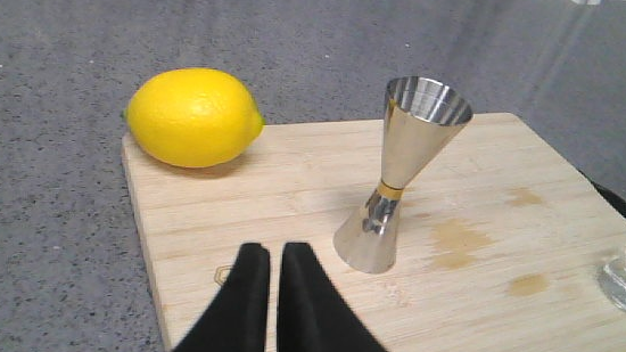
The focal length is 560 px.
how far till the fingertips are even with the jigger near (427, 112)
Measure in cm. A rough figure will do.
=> That'd be 19 cm.
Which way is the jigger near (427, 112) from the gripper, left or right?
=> I'm going with right.
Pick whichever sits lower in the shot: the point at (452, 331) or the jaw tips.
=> The point at (452, 331) is lower in the shot.
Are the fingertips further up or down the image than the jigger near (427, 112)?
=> The fingertips are further down in the image.
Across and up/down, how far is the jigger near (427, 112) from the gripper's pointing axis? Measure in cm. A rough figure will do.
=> Move 9 cm right and 3 cm down.
